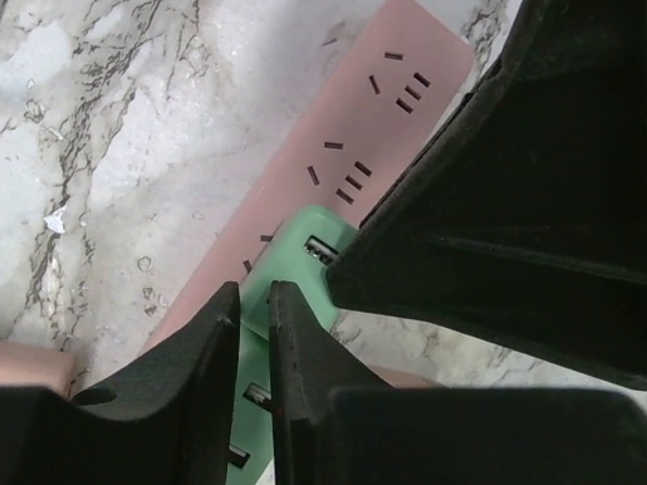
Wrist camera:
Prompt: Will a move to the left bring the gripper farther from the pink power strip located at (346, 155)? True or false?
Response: true

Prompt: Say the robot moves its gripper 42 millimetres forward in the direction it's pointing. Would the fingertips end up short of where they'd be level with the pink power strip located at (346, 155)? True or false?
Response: true

